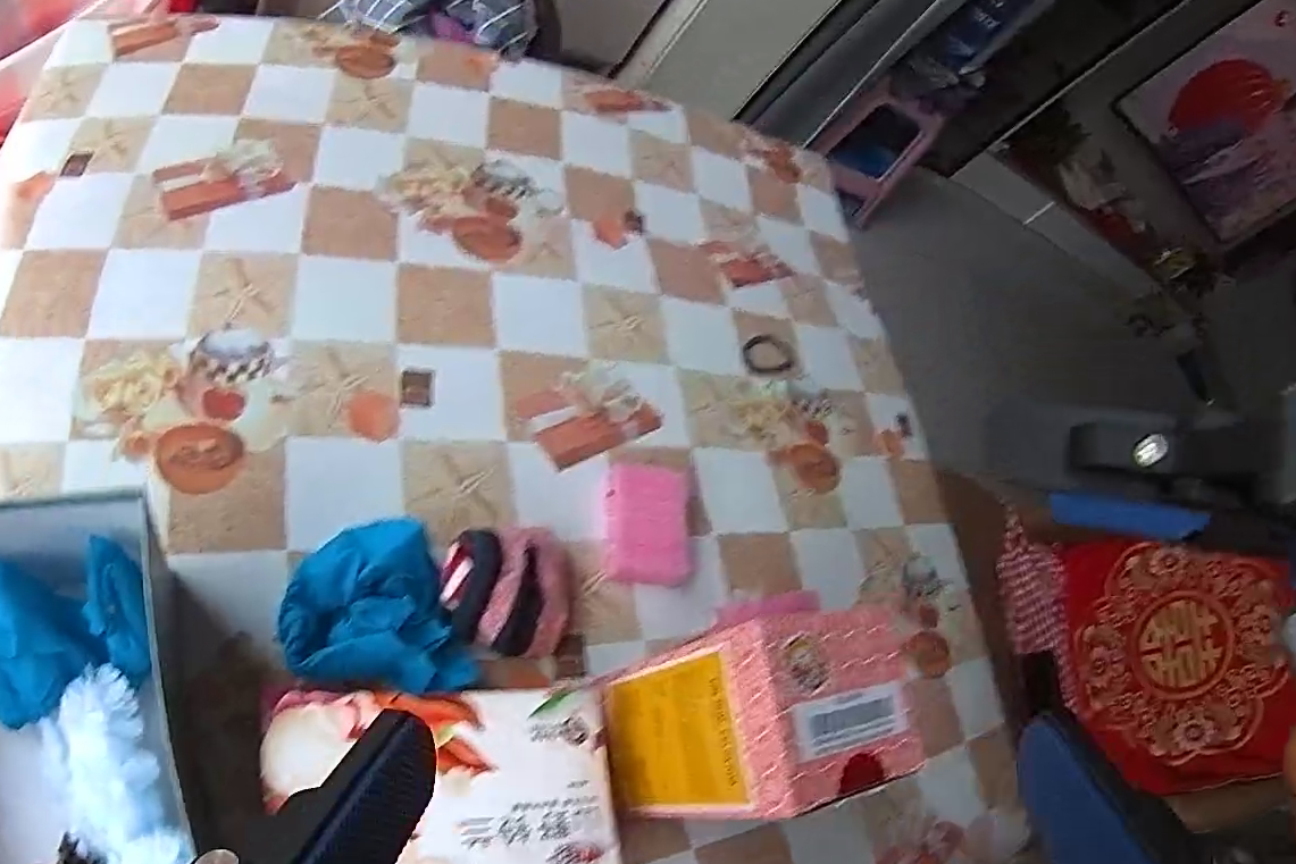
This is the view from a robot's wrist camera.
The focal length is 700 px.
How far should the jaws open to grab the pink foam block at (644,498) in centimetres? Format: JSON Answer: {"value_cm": 4.9}
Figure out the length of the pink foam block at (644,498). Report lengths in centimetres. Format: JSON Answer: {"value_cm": 7.2}
